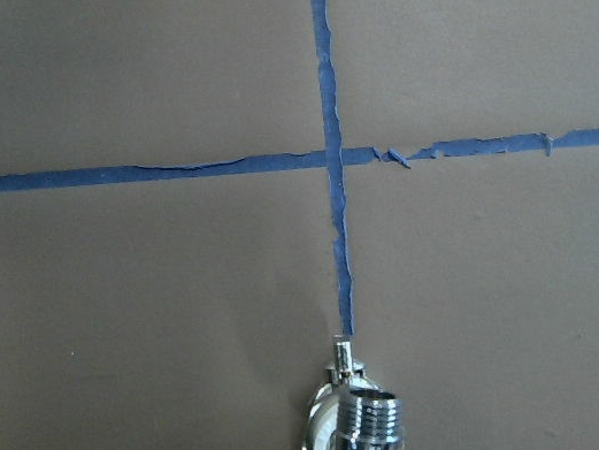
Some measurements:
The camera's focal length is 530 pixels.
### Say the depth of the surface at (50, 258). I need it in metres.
0.313 metres.

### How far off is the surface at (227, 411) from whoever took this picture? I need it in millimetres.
299 millimetres.

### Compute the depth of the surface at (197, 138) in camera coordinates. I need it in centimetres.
31.9 centimetres.

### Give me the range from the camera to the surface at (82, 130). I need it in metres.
0.322 metres.

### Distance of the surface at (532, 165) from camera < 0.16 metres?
No.

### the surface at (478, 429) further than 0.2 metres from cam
Yes.

